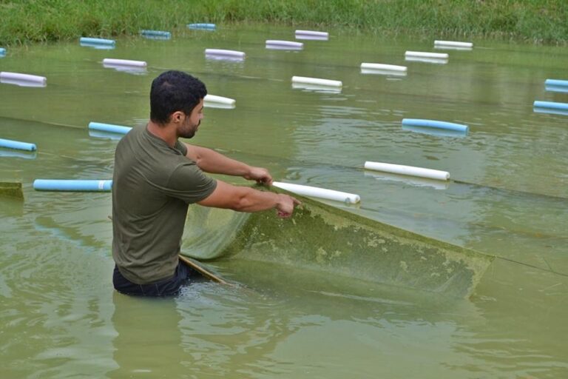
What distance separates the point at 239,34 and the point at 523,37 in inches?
197

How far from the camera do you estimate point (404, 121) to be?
9133 mm

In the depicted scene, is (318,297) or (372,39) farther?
(372,39)

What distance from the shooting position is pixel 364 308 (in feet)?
15.1

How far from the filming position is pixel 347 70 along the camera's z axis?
1254 centimetres

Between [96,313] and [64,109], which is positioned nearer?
[96,313]

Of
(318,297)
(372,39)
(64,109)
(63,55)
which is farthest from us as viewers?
(372,39)

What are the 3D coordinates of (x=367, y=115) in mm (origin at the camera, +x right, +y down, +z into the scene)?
(878, -778, 9641)

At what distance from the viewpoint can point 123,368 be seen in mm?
3910

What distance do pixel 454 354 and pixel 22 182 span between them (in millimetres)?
3792

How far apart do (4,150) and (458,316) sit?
445cm

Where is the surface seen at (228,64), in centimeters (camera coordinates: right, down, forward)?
(-77, -171, 1265)

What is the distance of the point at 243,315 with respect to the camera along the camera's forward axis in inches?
176

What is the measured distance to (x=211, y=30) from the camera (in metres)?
16.3

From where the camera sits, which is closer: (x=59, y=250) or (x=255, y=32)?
(x=59, y=250)

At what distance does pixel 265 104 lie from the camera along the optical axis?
10.0m

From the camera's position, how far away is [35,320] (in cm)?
434

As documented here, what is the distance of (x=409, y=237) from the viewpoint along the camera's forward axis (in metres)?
4.84

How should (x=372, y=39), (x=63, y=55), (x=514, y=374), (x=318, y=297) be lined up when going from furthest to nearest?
1. (x=372, y=39)
2. (x=63, y=55)
3. (x=318, y=297)
4. (x=514, y=374)

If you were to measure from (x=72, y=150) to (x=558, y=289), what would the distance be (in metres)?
4.38

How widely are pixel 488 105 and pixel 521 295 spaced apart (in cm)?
582

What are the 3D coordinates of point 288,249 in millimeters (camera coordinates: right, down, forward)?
(23, 337, 5156)

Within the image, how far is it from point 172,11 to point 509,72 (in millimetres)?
6450
